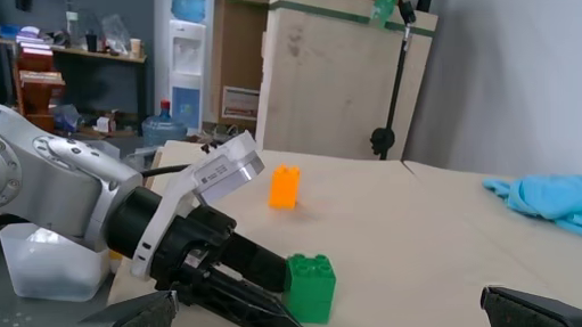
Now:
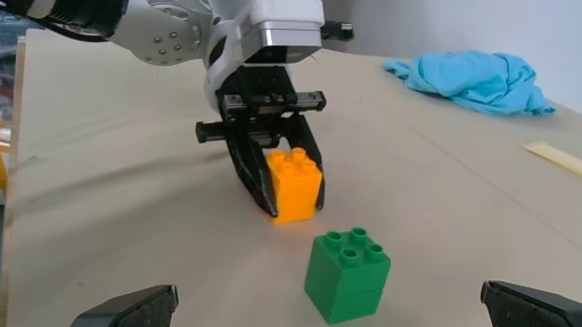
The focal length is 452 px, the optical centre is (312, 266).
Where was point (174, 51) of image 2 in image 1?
moved
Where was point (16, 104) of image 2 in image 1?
hidden
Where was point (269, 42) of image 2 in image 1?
moved
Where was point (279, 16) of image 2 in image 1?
moved
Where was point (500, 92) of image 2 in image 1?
out of view
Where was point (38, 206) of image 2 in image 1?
hidden
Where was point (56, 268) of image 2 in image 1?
out of view
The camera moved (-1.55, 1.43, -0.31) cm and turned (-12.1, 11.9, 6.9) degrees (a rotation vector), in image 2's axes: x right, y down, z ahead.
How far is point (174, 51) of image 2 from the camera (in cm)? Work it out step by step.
Same point in image 1: it moved, so can't triangulate
Depth by eye ≈ 33.9 cm
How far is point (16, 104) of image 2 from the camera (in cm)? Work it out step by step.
Same point in image 1: hidden, so can't triangulate
Depth by eye ≈ 39.4 cm
